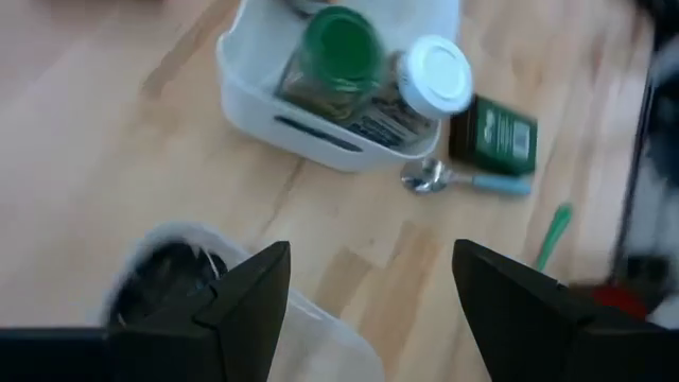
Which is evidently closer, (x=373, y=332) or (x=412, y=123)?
(x=412, y=123)

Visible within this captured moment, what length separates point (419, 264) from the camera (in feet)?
0.961

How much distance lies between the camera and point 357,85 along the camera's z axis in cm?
16.2

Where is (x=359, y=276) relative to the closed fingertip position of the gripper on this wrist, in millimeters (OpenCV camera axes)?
(3, 45, 159)

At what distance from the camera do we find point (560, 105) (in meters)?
0.408

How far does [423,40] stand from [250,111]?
0.345 feet

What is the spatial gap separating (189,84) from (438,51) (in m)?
0.168

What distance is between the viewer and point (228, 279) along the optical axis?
0.253ft

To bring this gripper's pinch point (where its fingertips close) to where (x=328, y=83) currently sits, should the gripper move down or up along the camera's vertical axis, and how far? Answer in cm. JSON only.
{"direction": "up", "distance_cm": 7.0}

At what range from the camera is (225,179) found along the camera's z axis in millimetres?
239

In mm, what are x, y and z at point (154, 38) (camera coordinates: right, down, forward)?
(-129, -107, 233)

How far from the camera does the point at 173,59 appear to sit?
0.236 meters

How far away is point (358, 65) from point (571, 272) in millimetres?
351

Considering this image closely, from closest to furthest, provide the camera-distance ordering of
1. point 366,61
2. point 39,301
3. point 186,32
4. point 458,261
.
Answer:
point 458,261 → point 366,61 → point 39,301 → point 186,32

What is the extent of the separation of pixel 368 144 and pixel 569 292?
14.2 centimetres

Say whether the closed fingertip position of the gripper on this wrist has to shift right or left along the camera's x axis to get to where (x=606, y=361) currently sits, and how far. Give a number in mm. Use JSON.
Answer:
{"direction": "right", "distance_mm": 31}

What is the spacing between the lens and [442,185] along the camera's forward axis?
11.86 inches

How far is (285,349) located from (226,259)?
7.5 centimetres

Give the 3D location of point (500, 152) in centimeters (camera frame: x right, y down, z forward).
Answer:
(14.4, -3.8, 31.2)

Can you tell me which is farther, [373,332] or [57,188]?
[373,332]

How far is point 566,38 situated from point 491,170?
0.249m

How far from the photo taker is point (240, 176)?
0.799 ft

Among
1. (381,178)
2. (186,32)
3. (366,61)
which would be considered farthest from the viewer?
(381,178)

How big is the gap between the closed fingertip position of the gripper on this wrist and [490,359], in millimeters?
43

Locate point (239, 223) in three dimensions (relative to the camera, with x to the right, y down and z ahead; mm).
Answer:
(-72, 20, 238)

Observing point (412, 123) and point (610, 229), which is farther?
point (610, 229)

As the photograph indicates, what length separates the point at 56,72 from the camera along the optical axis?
0.208 meters
